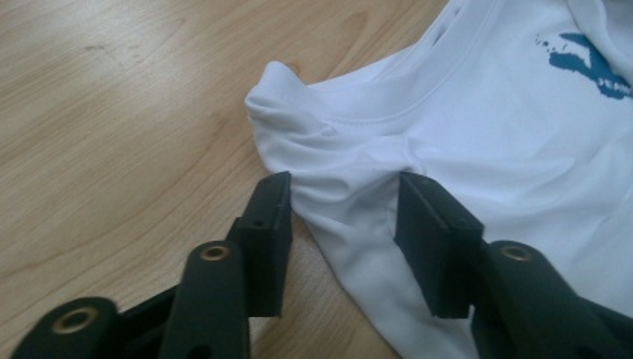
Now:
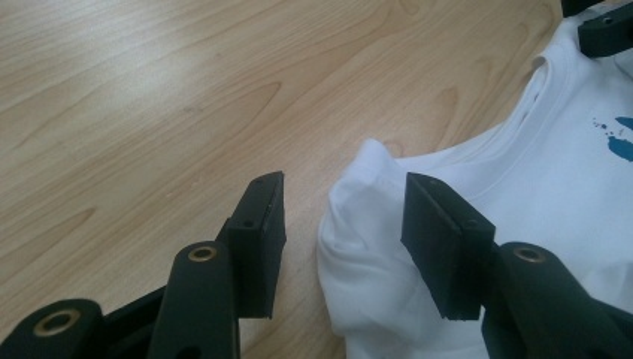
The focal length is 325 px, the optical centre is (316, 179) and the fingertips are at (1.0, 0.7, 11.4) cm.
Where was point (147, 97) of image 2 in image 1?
[52, 38]
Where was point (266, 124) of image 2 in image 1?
[164, 56]
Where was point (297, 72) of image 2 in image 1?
[203, 8]
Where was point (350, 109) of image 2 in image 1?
[251, 38]
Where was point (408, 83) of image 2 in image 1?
[315, 11]
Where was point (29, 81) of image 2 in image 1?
out of view
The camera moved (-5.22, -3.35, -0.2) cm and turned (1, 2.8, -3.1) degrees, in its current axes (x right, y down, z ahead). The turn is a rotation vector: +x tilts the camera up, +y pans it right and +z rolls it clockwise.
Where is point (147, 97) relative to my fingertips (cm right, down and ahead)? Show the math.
Same point in image 1: (52, 38)
Lens distortion: small
With the camera's turn undone = (52, 38) rotated by (-1, -2.8, 3.1) degrees = (35, 24)
Parallax in x = 35 - 147 = -112 px
Pixels from centre = 35 - 316 = -281 px
Depth = (focal length × move right - pixels from centre × move ahead) / parallax = (325 × (-5.22) - (-281) × (-0.2)) / (-112) = (-1696.5 - 56.2) / (-112) = -1752.7 / (-112) = 15.6 cm
Right of the camera = (x - centre x) × depth / focal length = (147 - 316) × 15.6 / 325 = -8.1 cm
Down from the camera = (y - centre y) × depth / focal length = (97 - 179) × 15.6 / 325 = -3.9 cm
From the fingertips = (right, down, depth) - fingertips = (-8.1, -3.9, 15.6) - (1.0, 0.7, 11.4) = (-9.1, -4.6, 4.2) cm
Between the fingers? no
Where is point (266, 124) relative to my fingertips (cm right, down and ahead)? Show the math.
Same point in image 1: (164, 56)
Lens distortion: small
With the camera's turn undone = (164, 56) rotated by (-1, -2.8, 3.1) degrees = (152, 51)
Parallax in x = 152 - 266 = -114 px
Pixels from centre = 152 - 316 = -164 px
Depth = (focal length × move right - pixels from centre × move ahead) / parallax = (325 × (-5.22) - (-164) × (-0.2)) / (-114) = (-1696.5 - 32.8) / (-114) = -1729.3 / (-114) = 15.2 cm
Right of the camera = (x - centre x) × depth / focal length = (266 - 316) × 15.2 / 325 = -2.3 cm
Down from the camera = (y - centre y) × depth / focal length = (124 - 179) × 15.2 / 325 = -2.6 cm
From the fingertips = (right, down, depth) - fingertips = (-2.3, -2.6, 15.2) - (1.0, 0.7, 11.4) = (-3.3, -3.3, 3.8) cm
Between the fingers? no
